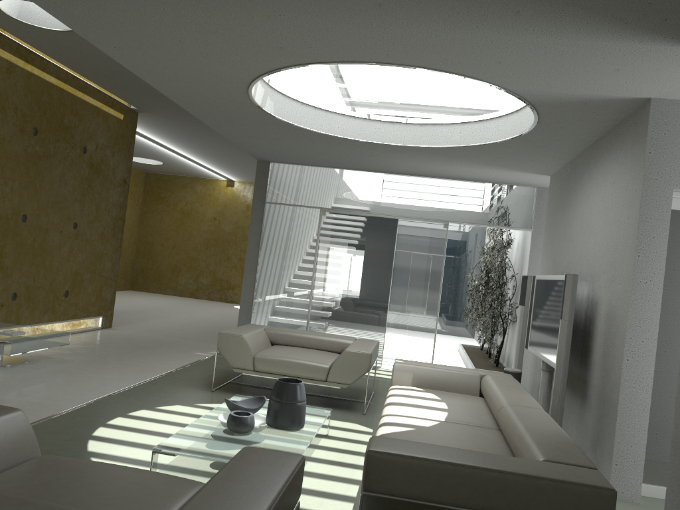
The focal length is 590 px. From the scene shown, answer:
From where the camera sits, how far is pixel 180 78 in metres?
4.83

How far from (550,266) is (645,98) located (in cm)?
277

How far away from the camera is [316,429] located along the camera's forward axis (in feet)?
13.1

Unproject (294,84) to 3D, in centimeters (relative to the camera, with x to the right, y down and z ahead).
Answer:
(-43, -160, 554)

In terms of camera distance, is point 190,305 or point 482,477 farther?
point 190,305

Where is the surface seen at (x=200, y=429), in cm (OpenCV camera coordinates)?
(-88, 110, 372)

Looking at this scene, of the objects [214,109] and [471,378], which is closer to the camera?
[471,378]

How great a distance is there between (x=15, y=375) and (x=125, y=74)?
368cm

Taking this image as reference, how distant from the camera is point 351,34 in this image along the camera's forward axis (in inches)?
138

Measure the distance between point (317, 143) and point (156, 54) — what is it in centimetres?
274

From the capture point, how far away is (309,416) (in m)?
4.33

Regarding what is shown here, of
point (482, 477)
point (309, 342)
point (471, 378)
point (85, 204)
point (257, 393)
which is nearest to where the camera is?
point (482, 477)

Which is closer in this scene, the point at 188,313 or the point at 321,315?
the point at 321,315

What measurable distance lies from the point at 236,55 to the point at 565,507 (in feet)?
11.1

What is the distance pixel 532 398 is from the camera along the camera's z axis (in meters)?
4.00

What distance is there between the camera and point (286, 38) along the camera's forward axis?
12.1ft

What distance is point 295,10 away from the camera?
3.26 meters

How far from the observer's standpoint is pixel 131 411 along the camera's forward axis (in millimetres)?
4637

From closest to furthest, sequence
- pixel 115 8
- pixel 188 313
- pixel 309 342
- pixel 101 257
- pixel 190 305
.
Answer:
pixel 115 8 < pixel 309 342 < pixel 101 257 < pixel 188 313 < pixel 190 305

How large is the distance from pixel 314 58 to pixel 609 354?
9.67 feet

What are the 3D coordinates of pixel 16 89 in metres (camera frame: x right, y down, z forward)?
(-3.50, -1.78, 6.36)

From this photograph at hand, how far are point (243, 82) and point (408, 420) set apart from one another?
9.52 ft

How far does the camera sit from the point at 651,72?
354 centimetres
